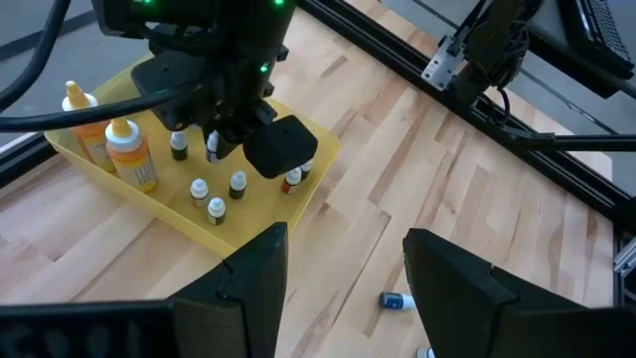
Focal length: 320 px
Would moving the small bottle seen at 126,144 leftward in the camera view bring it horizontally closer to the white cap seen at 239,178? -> no
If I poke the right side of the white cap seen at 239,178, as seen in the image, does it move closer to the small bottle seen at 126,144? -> yes
